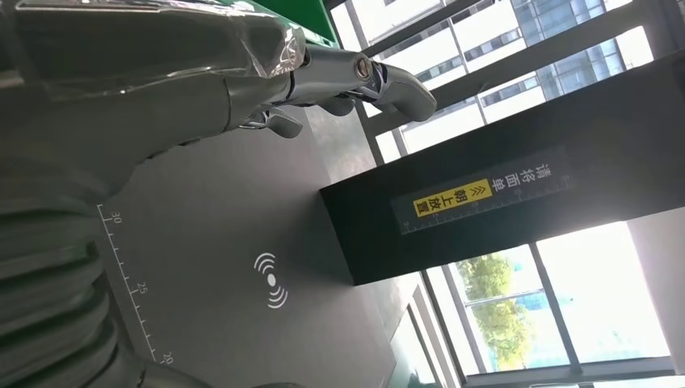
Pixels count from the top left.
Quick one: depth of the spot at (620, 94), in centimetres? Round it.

I'd say 34 centimetres.

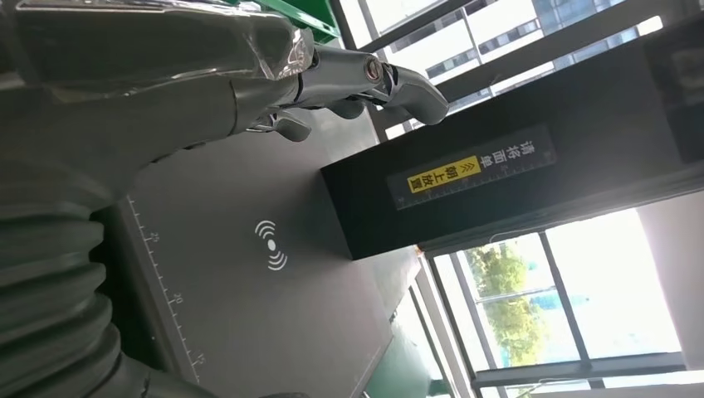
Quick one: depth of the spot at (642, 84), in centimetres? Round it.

I'd say 36 centimetres.

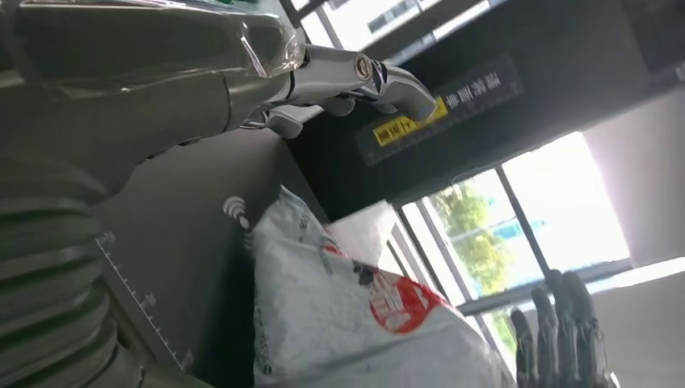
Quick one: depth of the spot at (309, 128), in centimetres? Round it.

I'd say 47 centimetres.

